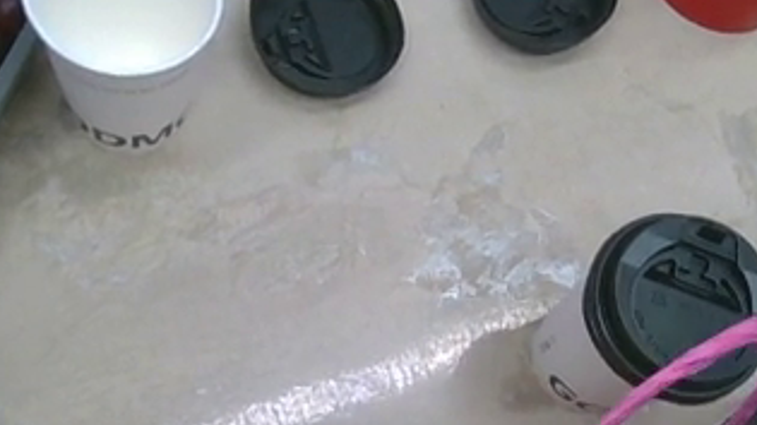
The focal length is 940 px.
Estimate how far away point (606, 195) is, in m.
0.564
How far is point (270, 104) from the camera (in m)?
0.539
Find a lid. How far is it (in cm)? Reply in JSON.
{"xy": [325, 22], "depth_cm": 55.2}
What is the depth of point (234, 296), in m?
0.508
